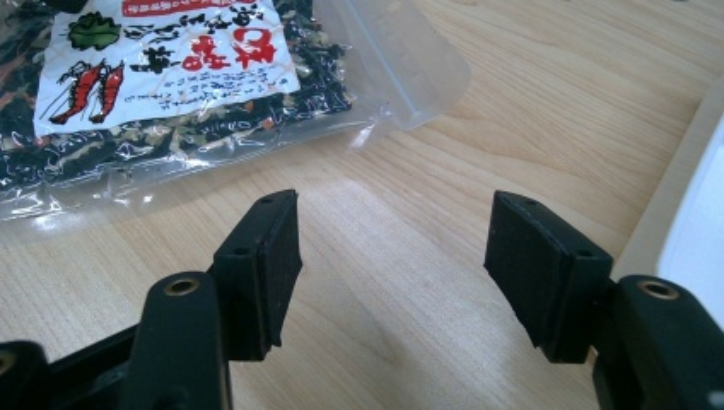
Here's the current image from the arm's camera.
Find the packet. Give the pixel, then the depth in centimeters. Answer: (171, 77), 17.7 cm
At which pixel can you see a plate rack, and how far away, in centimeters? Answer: I don't see a plate rack.
